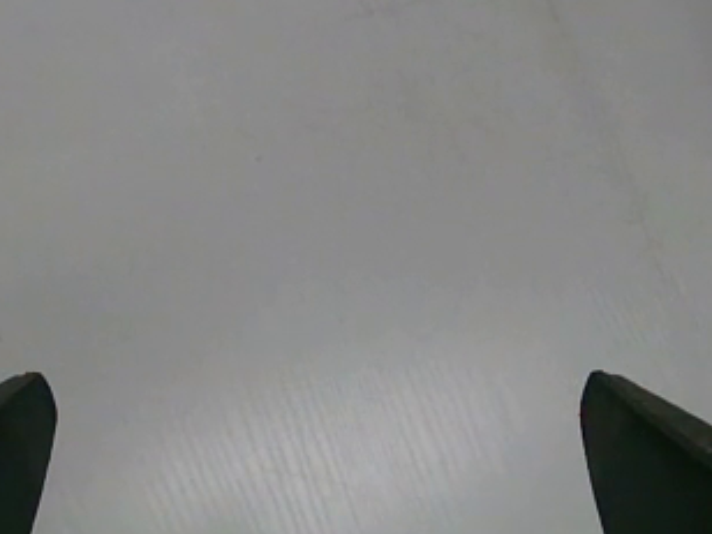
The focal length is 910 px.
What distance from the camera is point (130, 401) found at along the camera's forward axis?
0.35m

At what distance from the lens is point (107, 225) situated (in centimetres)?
36.6

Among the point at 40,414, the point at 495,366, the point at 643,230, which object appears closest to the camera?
the point at 40,414

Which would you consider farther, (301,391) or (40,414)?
(301,391)

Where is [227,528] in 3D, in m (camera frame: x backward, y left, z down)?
(-0.345, 0.051, 0.101)

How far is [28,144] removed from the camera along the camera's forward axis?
0.37 meters

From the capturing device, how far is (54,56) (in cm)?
38.2

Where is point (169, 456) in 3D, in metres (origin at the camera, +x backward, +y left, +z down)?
(-0.347, 0.073, 0.074)

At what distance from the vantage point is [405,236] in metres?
0.40

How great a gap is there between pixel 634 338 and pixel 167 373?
0.686 ft

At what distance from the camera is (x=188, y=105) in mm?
391

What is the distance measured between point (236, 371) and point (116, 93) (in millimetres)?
129

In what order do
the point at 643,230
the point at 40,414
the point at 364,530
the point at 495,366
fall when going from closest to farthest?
1. the point at 40,414
2. the point at 364,530
3. the point at 495,366
4. the point at 643,230

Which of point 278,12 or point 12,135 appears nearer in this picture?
point 12,135

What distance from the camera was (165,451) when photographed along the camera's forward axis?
0.35 m

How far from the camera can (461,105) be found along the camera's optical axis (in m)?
0.43

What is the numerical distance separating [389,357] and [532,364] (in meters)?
0.07

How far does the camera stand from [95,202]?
0.37 metres

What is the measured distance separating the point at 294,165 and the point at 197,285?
0.227 ft

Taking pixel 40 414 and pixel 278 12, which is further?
pixel 278 12

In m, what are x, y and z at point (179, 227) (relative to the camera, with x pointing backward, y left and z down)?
(-0.374, 0.075, -0.015)

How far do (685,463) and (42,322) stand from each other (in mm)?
289

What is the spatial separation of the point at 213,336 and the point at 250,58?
127 mm
